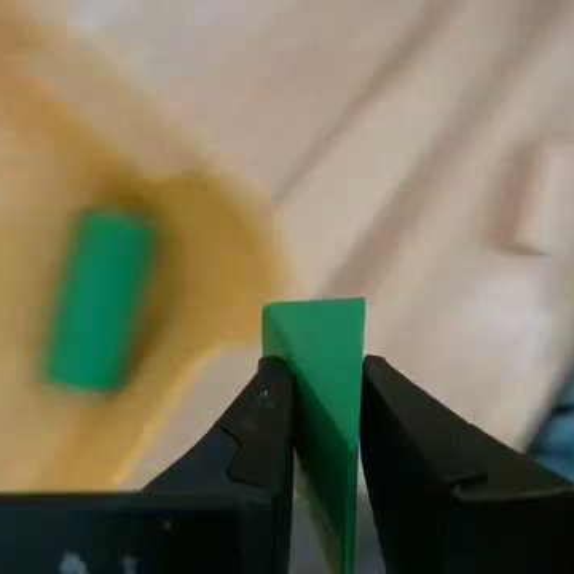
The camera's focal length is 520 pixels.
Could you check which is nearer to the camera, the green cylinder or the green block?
green block
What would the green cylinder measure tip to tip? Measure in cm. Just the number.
6.3
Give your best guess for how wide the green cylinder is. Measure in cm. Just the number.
2.8
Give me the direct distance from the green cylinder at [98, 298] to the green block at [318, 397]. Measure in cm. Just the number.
11.2
